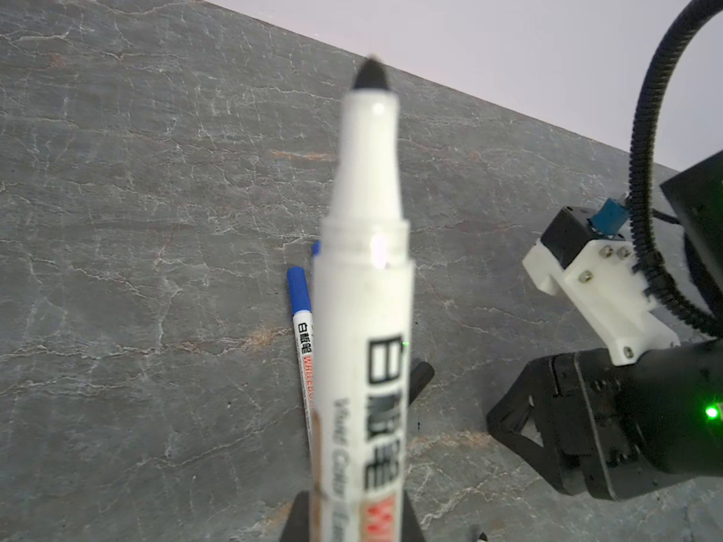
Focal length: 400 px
> Please verify whether the lens is less than 40 centimeters from the spot at pixel (x=548, y=105).
No
> How far into the scene is the spot at pixel (x=584, y=29), counting from the camera? Answer in cm. Digits only.
48
> Of the spot at pixel (x=185, y=126) and the spot at pixel (x=564, y=24), which sits deeper in the scene?
spot at pixel (x=564, y=24)
> What depth would a depth sensor at the camera report for the spot at pixel (x=435, y=150)? Answer in cm. Digits only.
44
